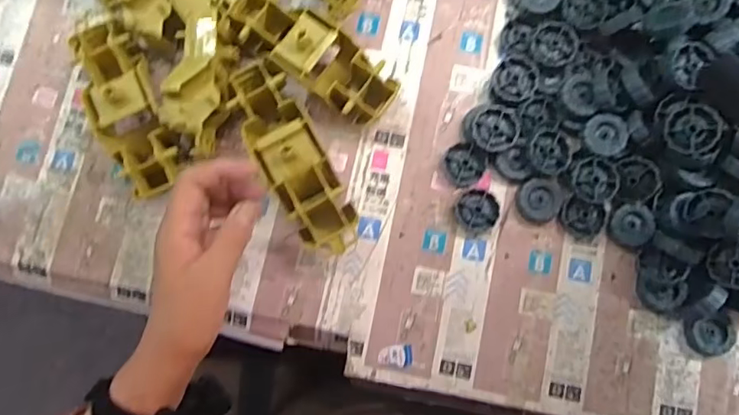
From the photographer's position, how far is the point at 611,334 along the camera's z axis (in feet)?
1.560

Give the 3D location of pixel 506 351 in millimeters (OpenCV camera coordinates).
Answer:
(120, 126, 471)

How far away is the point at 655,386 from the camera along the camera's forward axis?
0.470m

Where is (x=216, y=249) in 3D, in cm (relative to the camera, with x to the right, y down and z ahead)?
(-10.6, 2.9, 37.1)

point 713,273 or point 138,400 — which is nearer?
point 138,400

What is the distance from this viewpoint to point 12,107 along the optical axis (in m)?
0.516

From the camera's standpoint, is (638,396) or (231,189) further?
(638,396)

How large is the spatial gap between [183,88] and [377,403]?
13.78 inches

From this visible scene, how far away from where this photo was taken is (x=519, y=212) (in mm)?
484

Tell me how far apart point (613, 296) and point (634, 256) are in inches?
1.58

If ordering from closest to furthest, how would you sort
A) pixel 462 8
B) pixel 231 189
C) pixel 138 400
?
pixel 138 400
pixel 231 189
pixel 462 8

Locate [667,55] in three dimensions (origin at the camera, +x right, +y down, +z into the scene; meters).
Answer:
(0.255, -0.131, 0.461)

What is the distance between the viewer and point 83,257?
19.27 inches

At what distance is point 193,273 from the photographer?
14.30 inches

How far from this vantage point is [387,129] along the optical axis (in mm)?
493

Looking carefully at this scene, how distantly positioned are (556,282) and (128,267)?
1.278 ft

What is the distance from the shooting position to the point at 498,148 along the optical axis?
1.543 feet

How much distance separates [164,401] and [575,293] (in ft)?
1.146

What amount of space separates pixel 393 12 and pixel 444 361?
0.325m

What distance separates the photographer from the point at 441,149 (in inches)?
19.35

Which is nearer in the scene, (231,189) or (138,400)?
(138,400)

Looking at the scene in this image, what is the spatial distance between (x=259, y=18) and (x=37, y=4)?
24.7 cm

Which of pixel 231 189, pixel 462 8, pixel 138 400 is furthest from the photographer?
pixel 462 8
